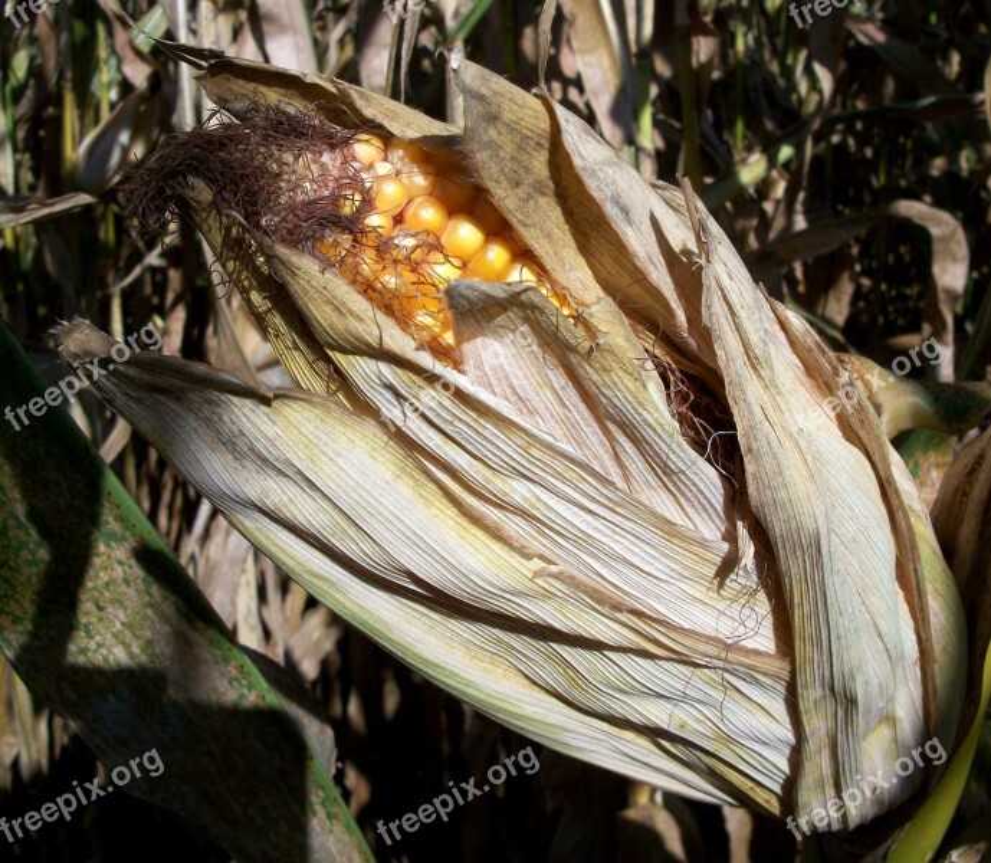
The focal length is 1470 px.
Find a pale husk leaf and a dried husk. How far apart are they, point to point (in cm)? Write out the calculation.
Pale husk leaf: at (456, 581), depth ≈ 35.0 cm
Dried husk: at (580, 478), depth ≈ 34.1 cm
Gap in the image plane ≈ 3.8 cm
Depth gap = 35.0 - 34.1 = 0.9 cm
Straight-line distance = √(gap in the image plane² + depth gap²) = √(3.8² + 0.9²) = 3.9 cm
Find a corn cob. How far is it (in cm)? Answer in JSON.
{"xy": [423, 236], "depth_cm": 34.6}
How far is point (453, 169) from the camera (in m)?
0.352
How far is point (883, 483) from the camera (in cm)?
34.6
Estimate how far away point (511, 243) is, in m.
0.357
